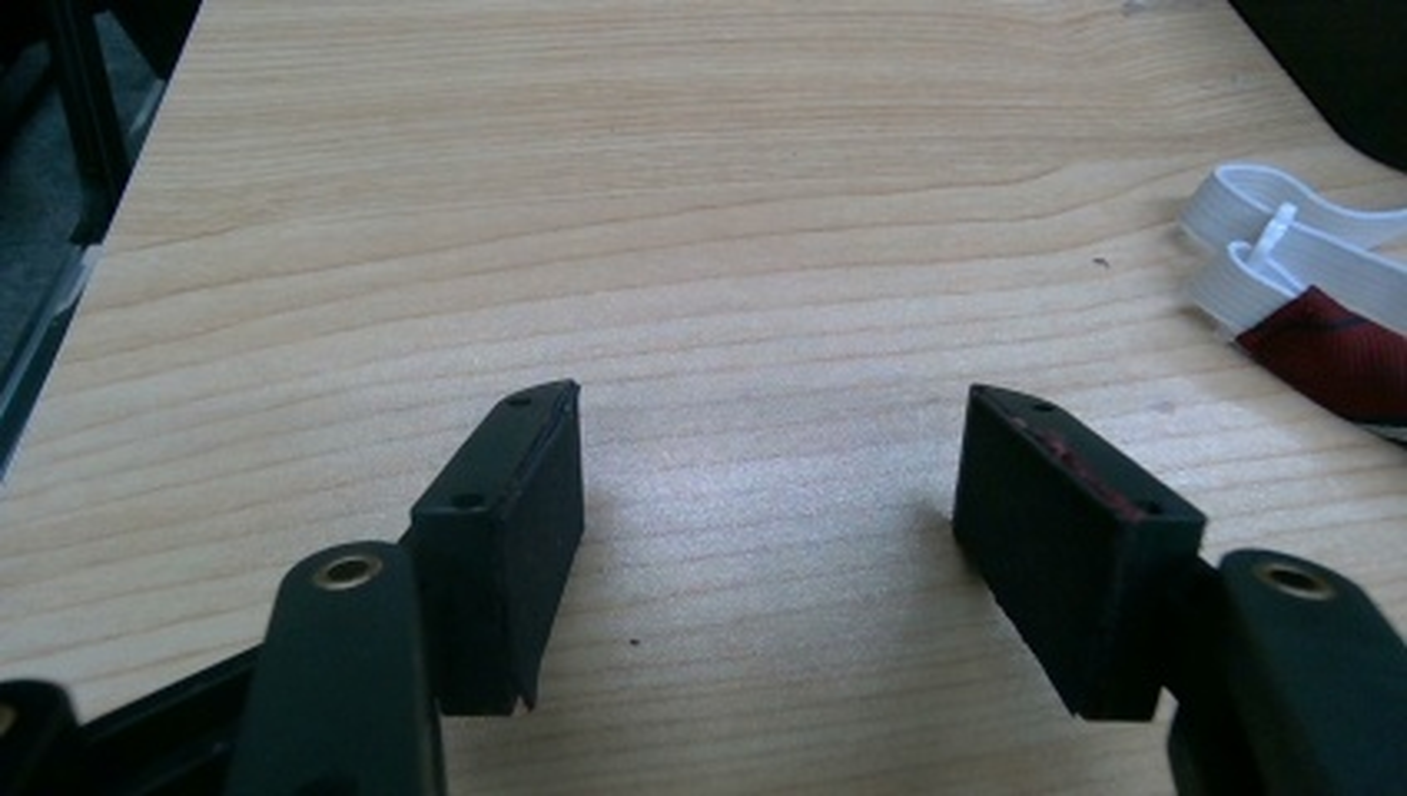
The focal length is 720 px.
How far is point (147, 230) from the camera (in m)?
0.14
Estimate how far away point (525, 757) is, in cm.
9.2
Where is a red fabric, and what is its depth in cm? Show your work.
Pixel: (1315, 343)
Edges: (1313, 396), (1358, 315)
Apparent size = √((1358 - 1313)² + (396 - 315)²) = 93 px
True size ≈ 1.4 cm
Depth = focal length · true size / apparent size = 720 · 1.4 / 93 = 10.8 cm
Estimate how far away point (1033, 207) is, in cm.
14.1
